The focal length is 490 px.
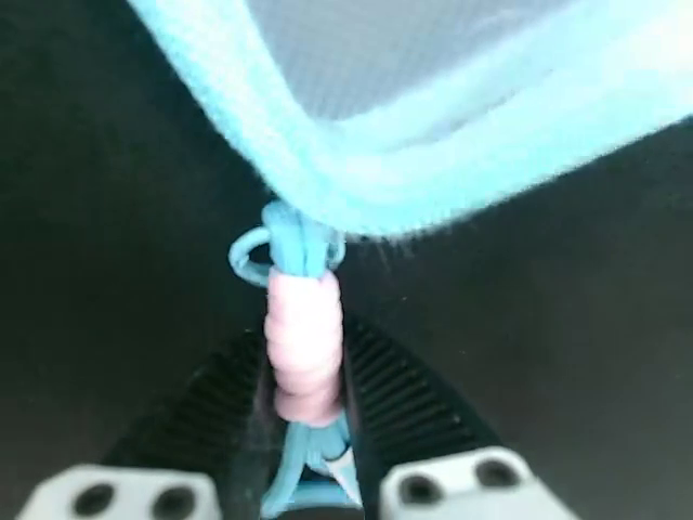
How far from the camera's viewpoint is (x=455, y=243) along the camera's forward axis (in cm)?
12.6

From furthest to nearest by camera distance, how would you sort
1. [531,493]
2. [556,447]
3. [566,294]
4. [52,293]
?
[556,447], [566,294], [52,293], [531,493]

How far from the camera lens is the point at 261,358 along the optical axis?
0.107 meters

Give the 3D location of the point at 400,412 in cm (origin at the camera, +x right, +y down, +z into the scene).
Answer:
(1.1, 3.0, 9.3)

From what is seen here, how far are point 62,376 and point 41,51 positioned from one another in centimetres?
7.5

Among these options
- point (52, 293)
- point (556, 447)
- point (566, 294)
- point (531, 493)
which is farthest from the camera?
point (556, 447)

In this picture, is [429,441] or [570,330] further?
[570,330]

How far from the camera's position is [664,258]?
0.151 metres

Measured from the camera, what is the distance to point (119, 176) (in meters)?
0.098

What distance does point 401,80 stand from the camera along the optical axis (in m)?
0.098

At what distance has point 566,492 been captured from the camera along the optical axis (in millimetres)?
213

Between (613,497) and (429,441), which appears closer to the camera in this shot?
(429,441)

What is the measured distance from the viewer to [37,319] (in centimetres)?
11.0

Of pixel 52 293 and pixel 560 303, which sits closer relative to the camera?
pixel 52 293

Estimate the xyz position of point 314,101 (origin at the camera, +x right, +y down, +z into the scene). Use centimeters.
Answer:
(-0.5, -3.0, 9.6)

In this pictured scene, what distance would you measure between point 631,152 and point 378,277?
0.237 ft

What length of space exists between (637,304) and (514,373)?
4.5 cm

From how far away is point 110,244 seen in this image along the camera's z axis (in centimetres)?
10.5

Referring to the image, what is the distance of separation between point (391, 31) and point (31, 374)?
0.111m

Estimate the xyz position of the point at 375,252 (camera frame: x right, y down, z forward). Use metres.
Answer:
(0.009, 0.000, 0.120)

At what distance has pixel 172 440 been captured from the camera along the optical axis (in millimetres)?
86

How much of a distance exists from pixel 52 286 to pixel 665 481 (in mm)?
251

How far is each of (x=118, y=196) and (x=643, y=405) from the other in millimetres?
202
